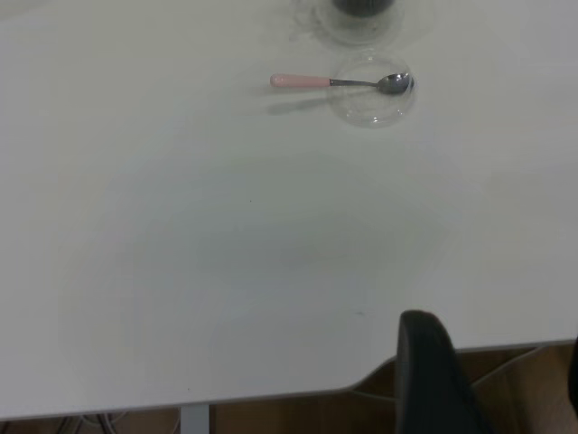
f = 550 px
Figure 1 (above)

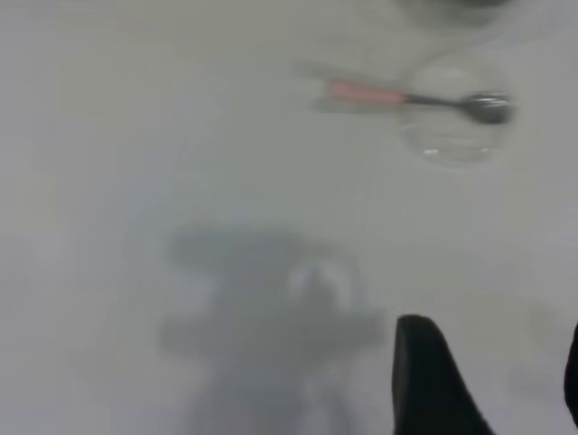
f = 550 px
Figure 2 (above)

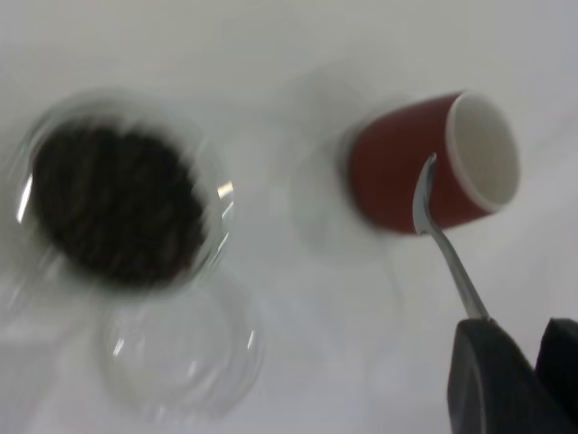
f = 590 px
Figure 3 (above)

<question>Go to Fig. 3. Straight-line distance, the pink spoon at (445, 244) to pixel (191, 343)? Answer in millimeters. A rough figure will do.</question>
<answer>~246 mm</answer>
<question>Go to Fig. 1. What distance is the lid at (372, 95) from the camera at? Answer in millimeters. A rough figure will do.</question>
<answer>~566 mm</answer>
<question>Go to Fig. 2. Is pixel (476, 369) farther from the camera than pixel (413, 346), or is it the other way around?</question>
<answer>pixel (476, 369)</answer>
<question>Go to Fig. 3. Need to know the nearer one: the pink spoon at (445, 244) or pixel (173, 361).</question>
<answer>pixel (173, 361)</answer>
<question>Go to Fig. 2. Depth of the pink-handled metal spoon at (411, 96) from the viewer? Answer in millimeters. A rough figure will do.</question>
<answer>~430 mm</answer>
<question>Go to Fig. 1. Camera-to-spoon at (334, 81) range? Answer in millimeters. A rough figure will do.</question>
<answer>~572 mm</answer>
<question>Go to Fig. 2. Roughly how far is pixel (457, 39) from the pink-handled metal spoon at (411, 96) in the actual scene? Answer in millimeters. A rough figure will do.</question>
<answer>~58 mm</answer>
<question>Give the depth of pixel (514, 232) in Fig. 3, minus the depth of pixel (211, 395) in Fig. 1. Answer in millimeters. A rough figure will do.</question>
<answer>101 mm</answer>
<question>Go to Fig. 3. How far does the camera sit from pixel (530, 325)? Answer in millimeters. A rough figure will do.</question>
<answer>~542 mm</answer>
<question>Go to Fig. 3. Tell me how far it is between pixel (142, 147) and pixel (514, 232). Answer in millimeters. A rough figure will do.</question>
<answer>~416 mm</answer>
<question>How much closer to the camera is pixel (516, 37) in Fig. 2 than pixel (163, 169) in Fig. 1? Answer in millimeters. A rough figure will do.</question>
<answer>105 mm</answer>
